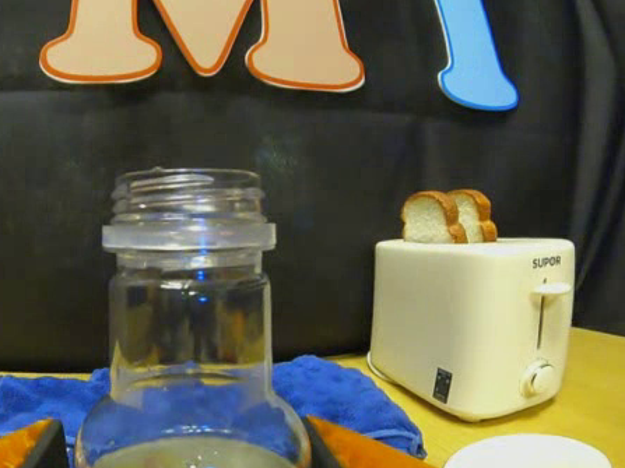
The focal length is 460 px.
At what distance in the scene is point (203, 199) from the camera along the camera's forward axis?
0.092 m

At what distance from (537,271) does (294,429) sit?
280mm

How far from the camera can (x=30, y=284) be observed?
1.229 feet

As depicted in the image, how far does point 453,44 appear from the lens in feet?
1.770

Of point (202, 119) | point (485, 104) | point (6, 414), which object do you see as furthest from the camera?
point (485, 104)

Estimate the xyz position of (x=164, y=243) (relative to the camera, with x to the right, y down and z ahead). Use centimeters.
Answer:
(-3.0, 0.2, 8.7)

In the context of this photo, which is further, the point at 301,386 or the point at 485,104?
the point at 485,104

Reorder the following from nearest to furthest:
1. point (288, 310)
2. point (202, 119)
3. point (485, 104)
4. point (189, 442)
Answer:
point (189, 442)
point (202, 119)
point (288, 310)
point (485, 104)

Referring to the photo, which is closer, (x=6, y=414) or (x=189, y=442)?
(x=189, y=442)

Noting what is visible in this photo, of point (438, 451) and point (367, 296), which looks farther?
point (367, 296)

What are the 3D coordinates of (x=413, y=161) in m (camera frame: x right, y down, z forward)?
(0.125, -0.096, 0.526)

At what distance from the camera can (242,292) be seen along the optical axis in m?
0.094

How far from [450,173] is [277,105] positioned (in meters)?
0.239

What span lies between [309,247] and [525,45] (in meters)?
0.532

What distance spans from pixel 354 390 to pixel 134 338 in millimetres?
275

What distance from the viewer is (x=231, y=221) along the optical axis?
0.309ft

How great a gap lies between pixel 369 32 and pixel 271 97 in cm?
16.9

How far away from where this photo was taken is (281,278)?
0.468 metres

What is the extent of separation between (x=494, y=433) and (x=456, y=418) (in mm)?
47

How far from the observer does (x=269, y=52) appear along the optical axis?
430mm

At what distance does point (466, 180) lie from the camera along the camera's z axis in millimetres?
546

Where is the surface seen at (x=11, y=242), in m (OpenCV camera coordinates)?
(-0.287, 0.010, 0.360)

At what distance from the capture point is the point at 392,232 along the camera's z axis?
51.7cm
